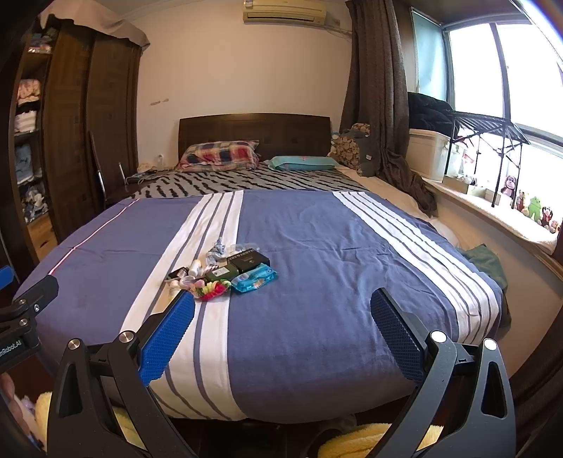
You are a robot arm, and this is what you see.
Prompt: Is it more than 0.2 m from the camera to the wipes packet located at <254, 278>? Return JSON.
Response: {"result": true}

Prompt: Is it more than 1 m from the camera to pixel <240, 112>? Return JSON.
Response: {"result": true}

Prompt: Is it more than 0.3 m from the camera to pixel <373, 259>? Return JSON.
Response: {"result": true}

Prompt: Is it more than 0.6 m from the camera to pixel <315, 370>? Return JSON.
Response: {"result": false}

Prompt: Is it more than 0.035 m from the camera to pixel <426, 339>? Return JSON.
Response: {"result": true}

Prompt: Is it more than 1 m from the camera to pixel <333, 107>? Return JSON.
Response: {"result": true}

